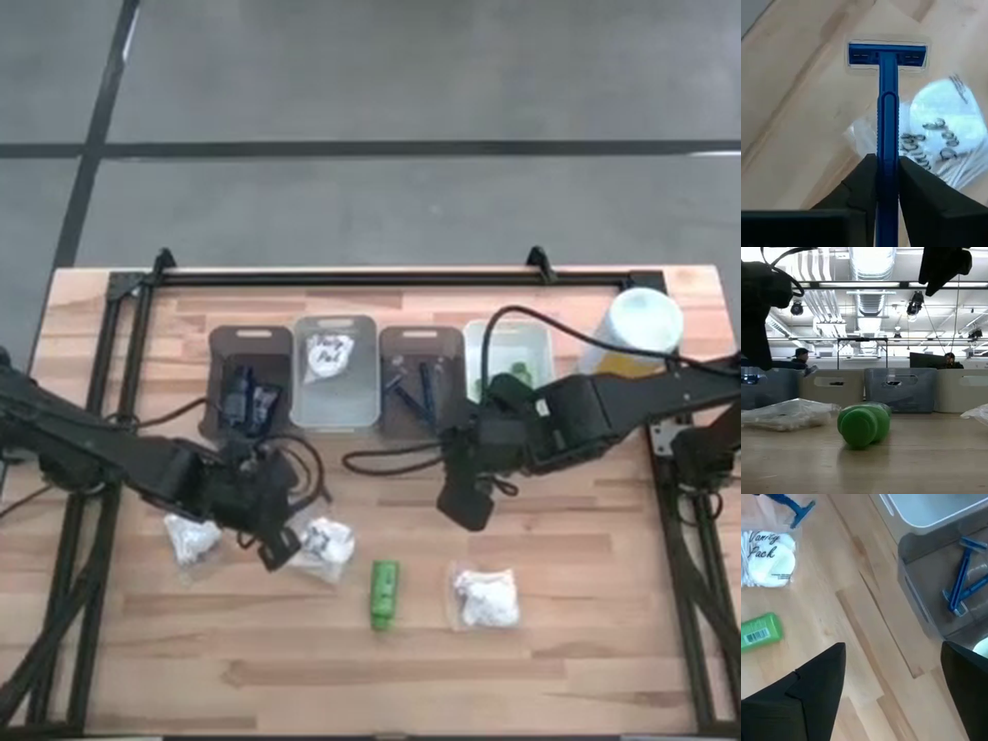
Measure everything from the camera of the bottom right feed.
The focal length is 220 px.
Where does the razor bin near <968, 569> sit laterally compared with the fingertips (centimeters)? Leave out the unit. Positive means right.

12.1

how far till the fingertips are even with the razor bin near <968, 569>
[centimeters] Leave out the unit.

23.0

